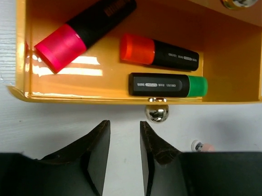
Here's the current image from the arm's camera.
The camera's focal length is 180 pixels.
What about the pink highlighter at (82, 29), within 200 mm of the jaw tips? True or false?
true

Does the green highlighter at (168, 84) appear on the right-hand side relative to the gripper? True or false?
true

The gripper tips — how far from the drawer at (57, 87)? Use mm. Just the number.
71

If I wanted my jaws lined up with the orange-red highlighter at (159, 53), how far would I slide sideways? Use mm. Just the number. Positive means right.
+36

